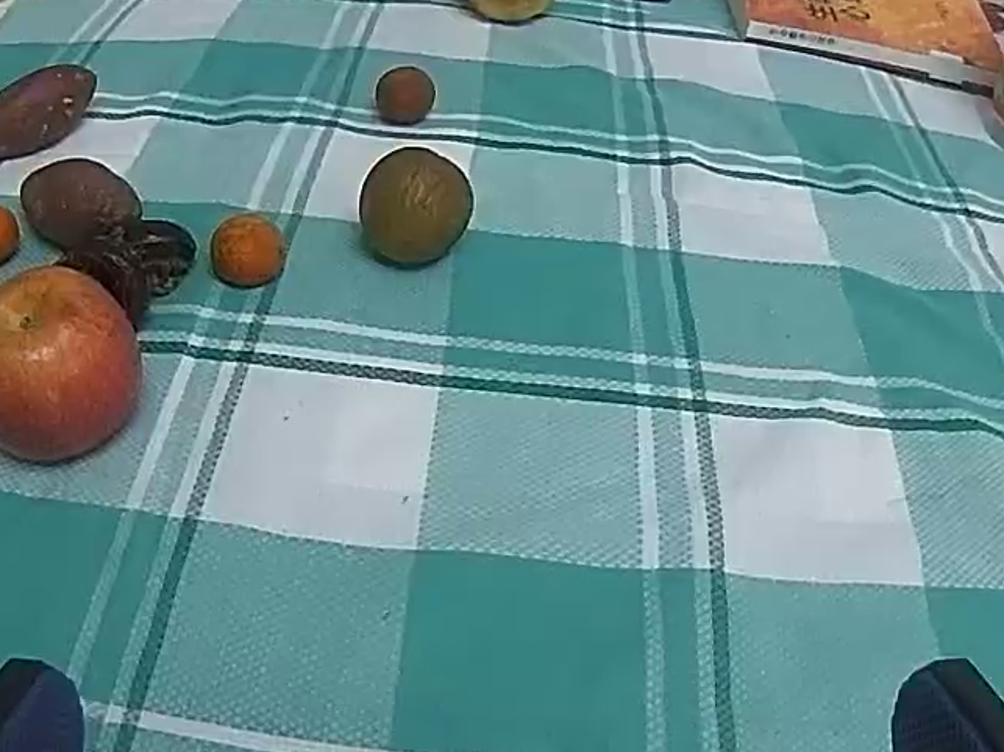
If the image were rotated a full 360 degrees, which side would the red apple be on, left or right?
Answer: left
Using column numbers that increase to the right, is the column of the red apple the smaller number compared with the green-brown round fruit seen at (414, 203)?
Answer: yes
